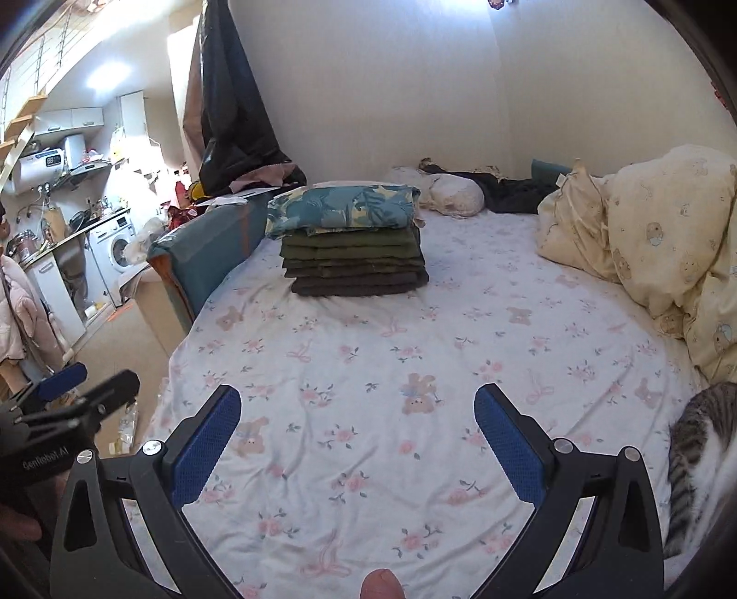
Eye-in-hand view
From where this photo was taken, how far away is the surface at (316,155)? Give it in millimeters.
Somewhere near 1420 millimeters.
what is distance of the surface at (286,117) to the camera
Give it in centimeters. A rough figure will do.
Somewhere near 127 centimeters.
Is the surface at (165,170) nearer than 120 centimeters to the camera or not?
No.
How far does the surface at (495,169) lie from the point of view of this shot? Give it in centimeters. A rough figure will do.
Depth: 140 centimeters.
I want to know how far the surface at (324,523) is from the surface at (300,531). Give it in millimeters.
Somewhere around 29 millimeters.
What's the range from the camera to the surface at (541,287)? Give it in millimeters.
The camera is 557 millimeters from the surface at (541,287).
